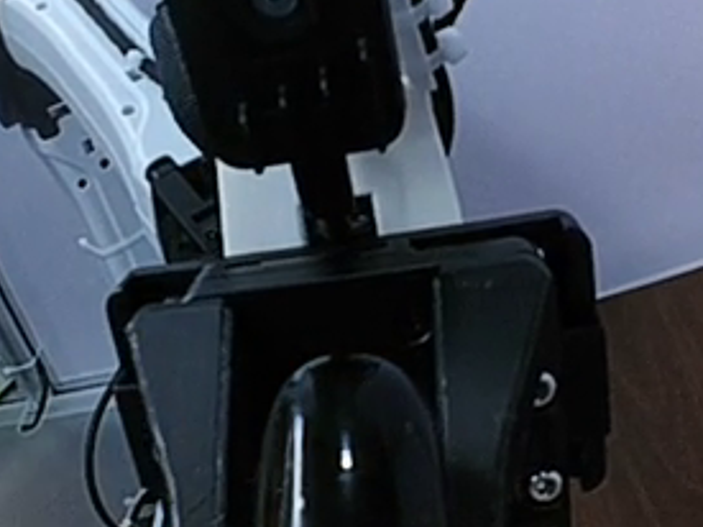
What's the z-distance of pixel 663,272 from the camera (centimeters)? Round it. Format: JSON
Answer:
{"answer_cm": 77}
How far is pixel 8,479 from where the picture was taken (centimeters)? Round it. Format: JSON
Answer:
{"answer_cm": 77}
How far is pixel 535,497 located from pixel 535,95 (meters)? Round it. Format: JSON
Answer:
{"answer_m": 0.61}
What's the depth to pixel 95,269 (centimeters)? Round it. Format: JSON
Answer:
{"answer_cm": 81}
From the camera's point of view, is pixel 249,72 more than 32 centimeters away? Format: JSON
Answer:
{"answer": false}
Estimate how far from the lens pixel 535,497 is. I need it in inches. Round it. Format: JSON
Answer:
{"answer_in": 6}
